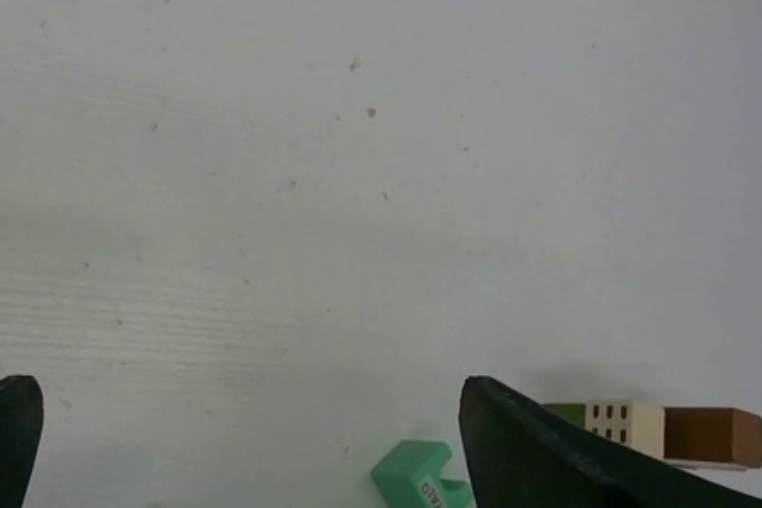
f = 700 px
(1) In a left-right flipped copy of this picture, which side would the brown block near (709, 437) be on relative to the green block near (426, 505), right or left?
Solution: left
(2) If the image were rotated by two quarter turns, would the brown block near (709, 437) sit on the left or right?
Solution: left
